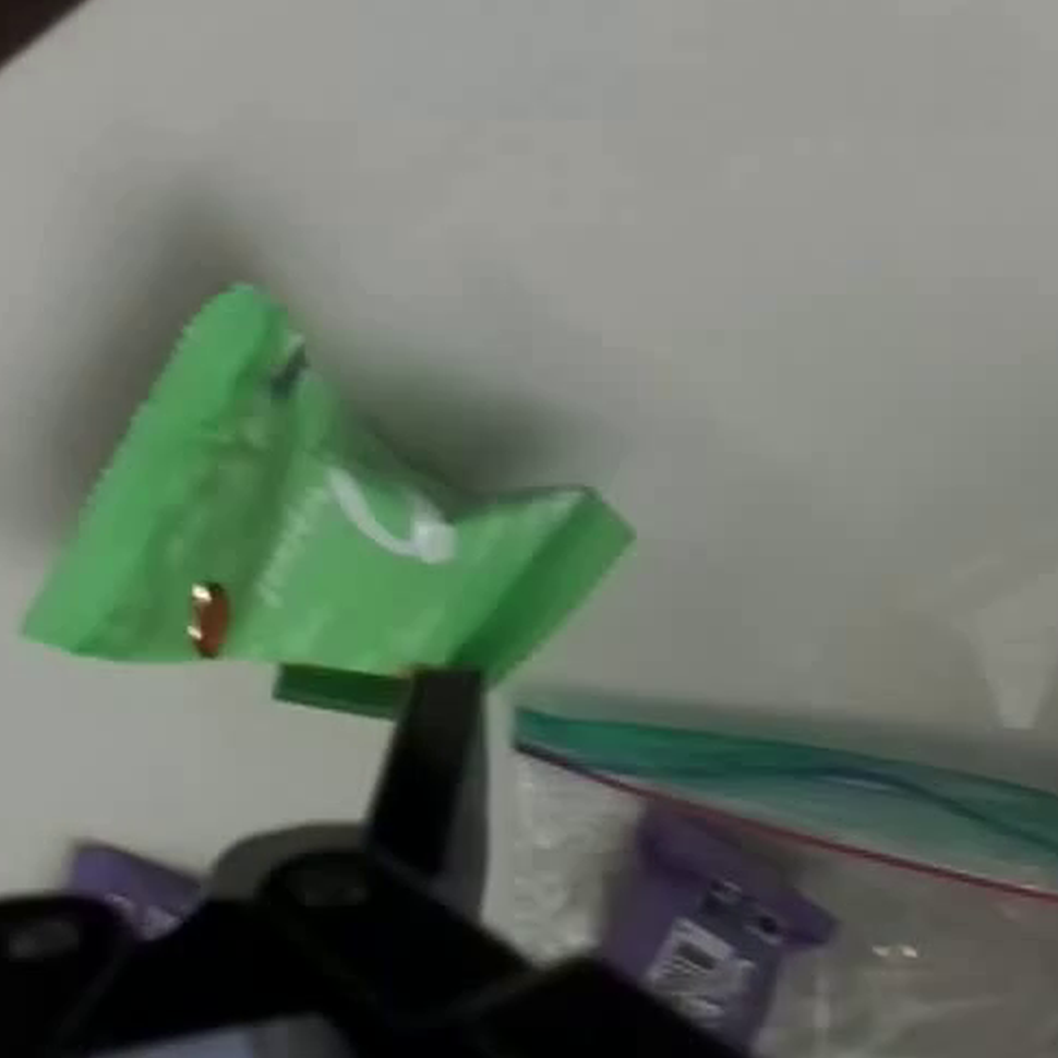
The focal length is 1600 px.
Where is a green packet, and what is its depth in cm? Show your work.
Pixel: (319, 522)
Edges: (116, 445), (501, 681)
Span in the image = √((501 − 116)² + (681 − 445)²) = 452 px
Real span ≈ 8.7 cm
Distance from the camera = focal length × real span / span in the image = 1600 × 8.7 / 452 = 30.8 cm
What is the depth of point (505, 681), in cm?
35.1
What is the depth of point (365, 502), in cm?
29.2
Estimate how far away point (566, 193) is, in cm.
30.5
